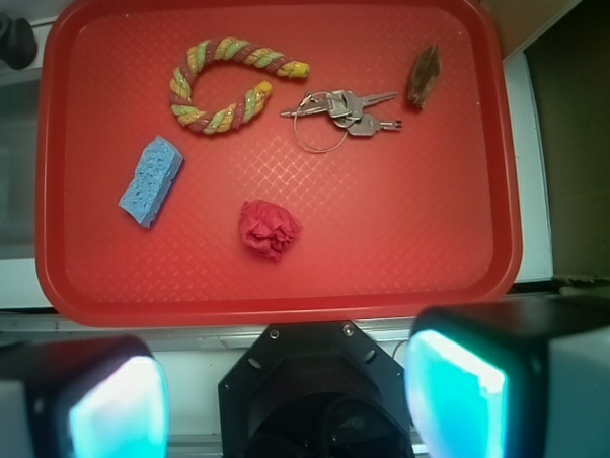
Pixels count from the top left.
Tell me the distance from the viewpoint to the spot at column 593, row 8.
24.6 cm

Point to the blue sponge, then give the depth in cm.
column 150, row 179, 26.8 cm

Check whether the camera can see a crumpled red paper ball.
yes

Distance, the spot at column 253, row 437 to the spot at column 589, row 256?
30.4 cm

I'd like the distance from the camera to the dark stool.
I can't answer that: there isn't a dark stool in the photo.

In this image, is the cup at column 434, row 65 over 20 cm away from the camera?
I can't see the cup here.

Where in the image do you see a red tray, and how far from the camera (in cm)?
column 488, row 193, 30.8 cm

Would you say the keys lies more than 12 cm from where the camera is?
yes

